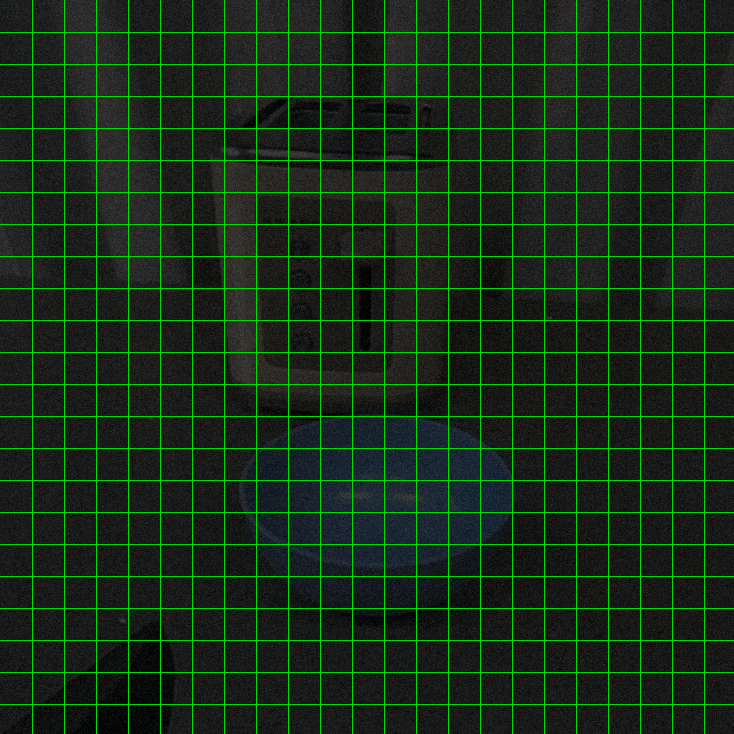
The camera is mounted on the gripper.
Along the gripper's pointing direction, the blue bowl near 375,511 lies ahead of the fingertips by 0.303m.
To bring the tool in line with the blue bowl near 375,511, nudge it left.
